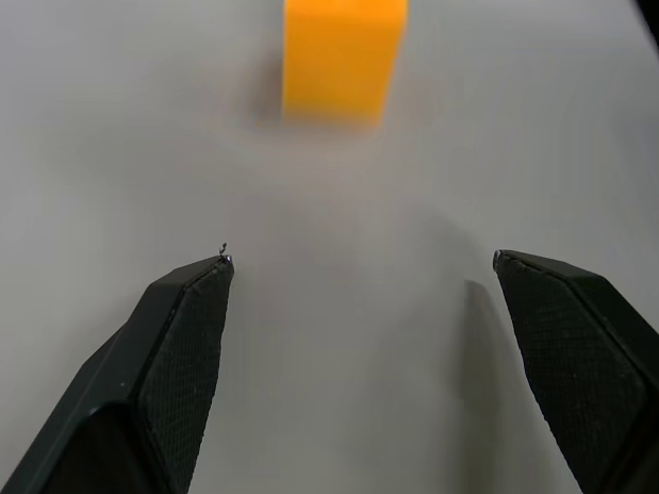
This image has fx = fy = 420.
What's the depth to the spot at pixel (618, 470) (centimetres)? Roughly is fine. ~6 cm
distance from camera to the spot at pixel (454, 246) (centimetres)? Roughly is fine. ~11 cm
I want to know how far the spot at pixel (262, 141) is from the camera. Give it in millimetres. ~118 mm
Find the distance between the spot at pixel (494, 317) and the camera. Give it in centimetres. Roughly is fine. ~10 cm
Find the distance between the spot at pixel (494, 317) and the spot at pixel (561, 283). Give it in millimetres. ~31 mm
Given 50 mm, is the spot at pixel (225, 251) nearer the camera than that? no
